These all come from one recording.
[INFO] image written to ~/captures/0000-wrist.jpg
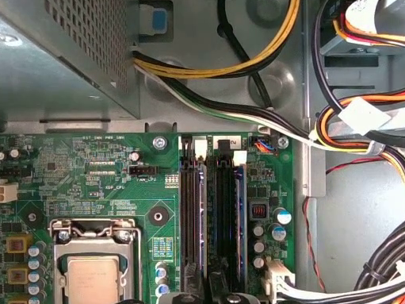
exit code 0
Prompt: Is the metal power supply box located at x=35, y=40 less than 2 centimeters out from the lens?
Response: No.

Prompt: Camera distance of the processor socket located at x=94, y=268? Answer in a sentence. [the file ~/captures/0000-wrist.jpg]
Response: The estimated depth of the processor socket located at x=94, y=268 from the camera is 17.6 centimeters.

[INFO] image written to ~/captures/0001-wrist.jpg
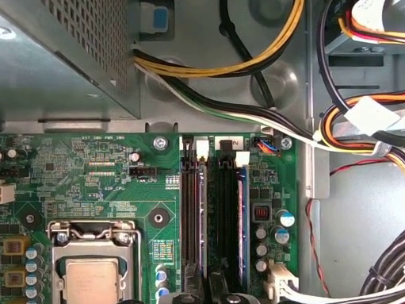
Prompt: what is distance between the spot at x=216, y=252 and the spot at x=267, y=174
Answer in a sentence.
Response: From the spot at x=216, y=252 to the spot at x=267, y=174 it is 5.3 centimeters.

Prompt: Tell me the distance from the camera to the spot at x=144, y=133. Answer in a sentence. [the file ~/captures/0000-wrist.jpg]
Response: The spot at x=144, y=133 appears at a camera distance of 18.5 centimeters.

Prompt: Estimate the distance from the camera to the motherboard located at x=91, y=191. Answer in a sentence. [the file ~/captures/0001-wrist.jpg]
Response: As far as I can tell, the motherboard located at x=91, y=191 is 17.8 centimeters from the camera.

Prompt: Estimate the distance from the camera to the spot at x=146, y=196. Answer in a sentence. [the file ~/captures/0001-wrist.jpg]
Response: Measured from the camera, the spot at x=146, y=196 is 18.0 centimeters away.

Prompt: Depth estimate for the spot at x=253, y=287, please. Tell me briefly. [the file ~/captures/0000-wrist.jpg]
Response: The spot at x=253, y=287 sits 17.8 centimeters from the camera.

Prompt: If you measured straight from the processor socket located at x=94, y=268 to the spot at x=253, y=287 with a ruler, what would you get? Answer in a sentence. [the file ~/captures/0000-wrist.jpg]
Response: Measured point to point, the processor socket located at x=94, y=268 and the spot at x=253, y=287 are 9.2 centimeters apart.

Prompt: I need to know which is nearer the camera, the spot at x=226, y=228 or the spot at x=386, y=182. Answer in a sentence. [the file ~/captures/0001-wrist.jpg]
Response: Of the spot at x=226, y=228 and the spot at x=386, y=182, the shallower in depth is the spot at x=226, y=228.

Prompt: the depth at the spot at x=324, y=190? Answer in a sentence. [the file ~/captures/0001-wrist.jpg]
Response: From where the picture was taken, the spot at x=324, y=190 is about 19.1 centimeters away.

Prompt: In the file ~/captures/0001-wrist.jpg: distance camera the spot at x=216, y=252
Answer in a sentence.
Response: The camera sees the spot at x=216, y=252 at a depth of 17.0 centimeters.

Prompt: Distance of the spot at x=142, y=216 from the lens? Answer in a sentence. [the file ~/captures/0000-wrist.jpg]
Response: The range from the camera to the spot at x=142, y=216 is 18.3 centimeters.

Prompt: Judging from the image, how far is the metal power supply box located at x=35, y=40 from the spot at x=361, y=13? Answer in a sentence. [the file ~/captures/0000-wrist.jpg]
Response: The direct distance between the metal power supply box located at x=35, y=40 and the spot at x=361, y=13 works out to 12.9 centimeters.

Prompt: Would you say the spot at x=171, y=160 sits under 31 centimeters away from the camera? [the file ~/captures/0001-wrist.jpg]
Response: Yes.

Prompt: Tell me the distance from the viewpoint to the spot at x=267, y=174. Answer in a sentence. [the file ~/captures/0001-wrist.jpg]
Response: Along the camera's viewing axis, the spot at x=267, y=174 is 18.5 centimeters out.

